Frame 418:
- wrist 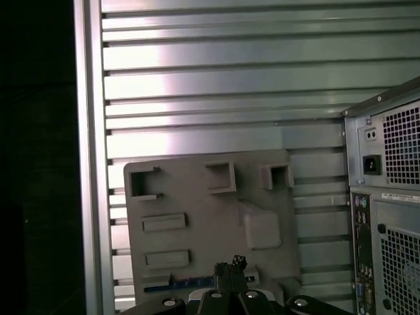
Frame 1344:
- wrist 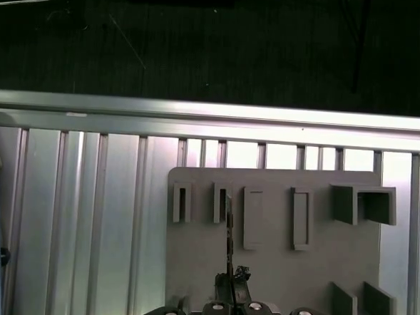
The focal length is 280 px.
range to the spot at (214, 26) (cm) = 112.6
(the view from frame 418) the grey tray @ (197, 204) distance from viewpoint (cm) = 36.5
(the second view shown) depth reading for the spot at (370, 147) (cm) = 28.5
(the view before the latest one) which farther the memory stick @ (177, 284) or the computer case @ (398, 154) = memory stick
